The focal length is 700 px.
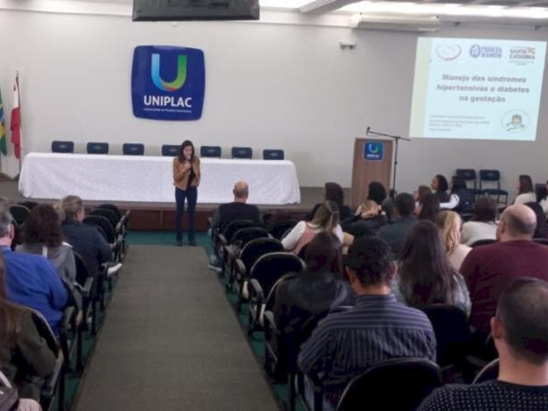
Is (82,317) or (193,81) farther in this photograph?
(193,81)

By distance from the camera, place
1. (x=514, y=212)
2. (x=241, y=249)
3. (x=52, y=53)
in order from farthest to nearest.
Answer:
(x=52, y=53), (x=241, y=249), (x=514, y=212)

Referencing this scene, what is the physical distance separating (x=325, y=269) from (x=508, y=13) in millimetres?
11342

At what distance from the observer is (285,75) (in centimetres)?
1313

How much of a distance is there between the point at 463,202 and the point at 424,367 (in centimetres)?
759

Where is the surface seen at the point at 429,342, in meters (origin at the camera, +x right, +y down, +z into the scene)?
(0.60, 0.54, 2.78)

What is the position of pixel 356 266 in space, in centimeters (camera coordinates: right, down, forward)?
(32, 24, 276)

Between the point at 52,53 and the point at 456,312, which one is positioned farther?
the point at 52,53

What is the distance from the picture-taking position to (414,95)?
13.6m

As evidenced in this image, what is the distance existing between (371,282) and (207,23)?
416 inches

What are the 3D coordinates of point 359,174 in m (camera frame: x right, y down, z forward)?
(1.37, -0.49, 11.33)

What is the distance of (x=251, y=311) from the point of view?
5.02 meters

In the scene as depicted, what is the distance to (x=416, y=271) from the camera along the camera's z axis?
143 inches

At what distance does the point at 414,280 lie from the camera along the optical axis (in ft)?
11.9

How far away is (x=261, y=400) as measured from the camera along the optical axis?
4.19 metres

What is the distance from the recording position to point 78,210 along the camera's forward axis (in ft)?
17.8

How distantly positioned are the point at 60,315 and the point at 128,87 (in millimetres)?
9581

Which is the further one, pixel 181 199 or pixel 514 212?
pixel 181 199

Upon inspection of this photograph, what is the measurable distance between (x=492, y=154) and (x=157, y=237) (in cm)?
746

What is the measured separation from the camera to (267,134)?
43.6 ft

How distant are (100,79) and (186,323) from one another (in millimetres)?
8054

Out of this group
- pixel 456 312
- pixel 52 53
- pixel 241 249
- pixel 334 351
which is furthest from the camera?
pixel 52 53

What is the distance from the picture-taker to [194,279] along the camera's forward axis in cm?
710
